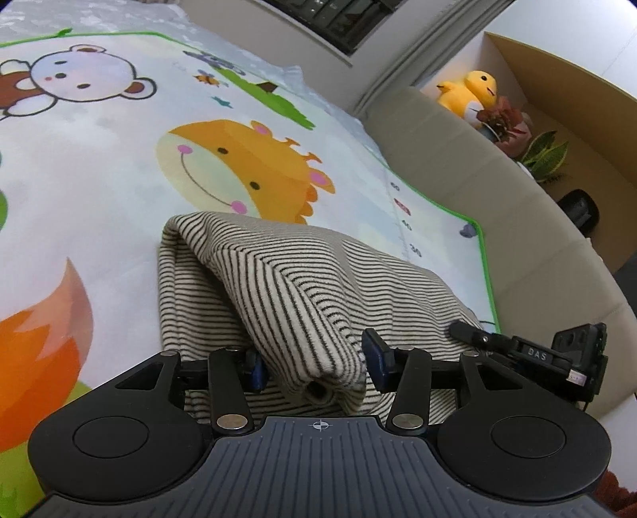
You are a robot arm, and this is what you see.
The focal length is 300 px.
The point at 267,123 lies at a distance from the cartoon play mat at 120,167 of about 33.1 cm.
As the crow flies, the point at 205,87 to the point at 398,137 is 91.6 cm.
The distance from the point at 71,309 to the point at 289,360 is 12.9 cm.
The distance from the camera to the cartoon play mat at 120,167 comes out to 20.6 cm.
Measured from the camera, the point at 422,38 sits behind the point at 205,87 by 119.0 cm.
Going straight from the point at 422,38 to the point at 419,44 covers 6.9 cm.
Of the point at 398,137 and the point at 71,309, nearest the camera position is the point at 71,309.
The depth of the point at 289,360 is 10.6 cm.
